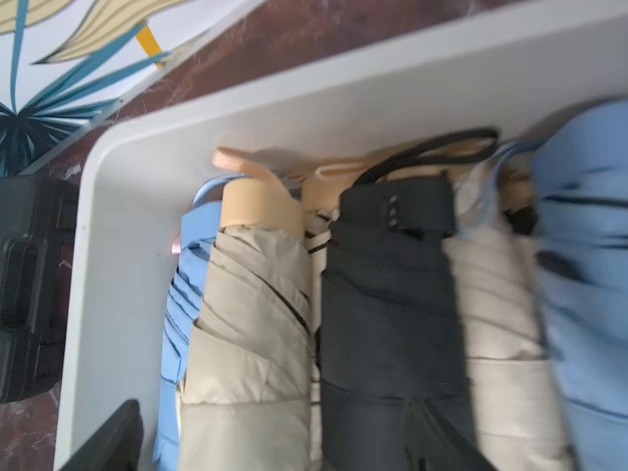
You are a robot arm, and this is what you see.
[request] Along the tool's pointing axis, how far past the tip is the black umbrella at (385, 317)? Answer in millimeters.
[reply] about 47 mm
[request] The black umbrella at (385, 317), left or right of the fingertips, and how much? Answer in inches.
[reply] right: 1.8 in
